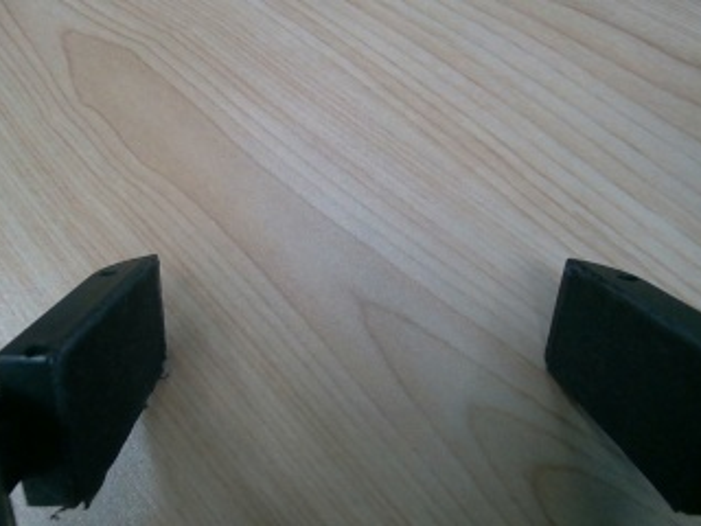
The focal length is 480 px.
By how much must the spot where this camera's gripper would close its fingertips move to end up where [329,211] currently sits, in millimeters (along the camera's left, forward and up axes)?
(4, 7, 19)

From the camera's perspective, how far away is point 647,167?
13.3cm

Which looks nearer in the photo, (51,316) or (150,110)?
(51,316)

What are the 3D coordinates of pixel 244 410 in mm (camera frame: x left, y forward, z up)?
(22, 96, -30)

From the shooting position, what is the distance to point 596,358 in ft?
0.269

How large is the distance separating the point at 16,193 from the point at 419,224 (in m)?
0.103

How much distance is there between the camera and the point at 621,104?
0.143m

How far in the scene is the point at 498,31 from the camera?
0.507 ft

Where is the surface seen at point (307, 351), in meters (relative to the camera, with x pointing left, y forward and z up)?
(0.010, 0.103, -0.019)

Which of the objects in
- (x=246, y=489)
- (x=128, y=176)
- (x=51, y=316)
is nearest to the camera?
(x=51, y=316)

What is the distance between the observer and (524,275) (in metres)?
0.116

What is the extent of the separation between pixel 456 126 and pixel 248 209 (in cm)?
6.3

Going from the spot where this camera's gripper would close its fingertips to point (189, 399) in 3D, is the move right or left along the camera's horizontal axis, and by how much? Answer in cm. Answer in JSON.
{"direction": "left", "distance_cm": 3.2}

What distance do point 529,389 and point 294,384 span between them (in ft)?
0.162

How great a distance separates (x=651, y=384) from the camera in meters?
0.072

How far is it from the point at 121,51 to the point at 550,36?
13.4cm

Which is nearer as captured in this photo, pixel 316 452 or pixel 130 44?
pixel 316 452

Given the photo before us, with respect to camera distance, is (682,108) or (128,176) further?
(682,108)

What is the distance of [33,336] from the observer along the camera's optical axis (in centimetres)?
5.9

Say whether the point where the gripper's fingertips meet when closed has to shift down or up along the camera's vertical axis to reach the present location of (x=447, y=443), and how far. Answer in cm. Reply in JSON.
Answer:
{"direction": "down", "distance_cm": 3.0}

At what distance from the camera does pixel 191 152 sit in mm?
125

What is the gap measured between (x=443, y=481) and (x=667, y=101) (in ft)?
0.411

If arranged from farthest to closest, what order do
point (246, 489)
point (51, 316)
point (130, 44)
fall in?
point (130, 44)
point (246, 489)
point (51, 316)

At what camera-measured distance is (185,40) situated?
0.145m

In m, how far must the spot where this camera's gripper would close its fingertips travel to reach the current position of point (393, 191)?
0.030

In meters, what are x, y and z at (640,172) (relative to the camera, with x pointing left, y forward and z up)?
(-0.076, 0.132, 0.024)
